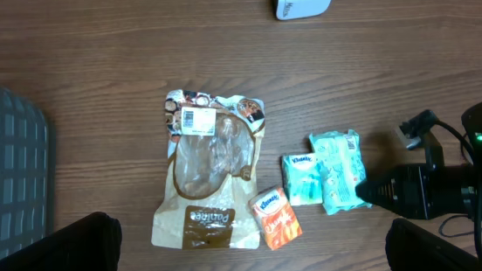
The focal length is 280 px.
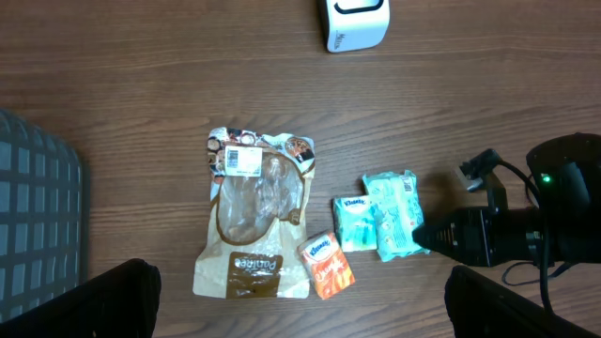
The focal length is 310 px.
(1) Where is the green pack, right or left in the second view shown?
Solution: Right.
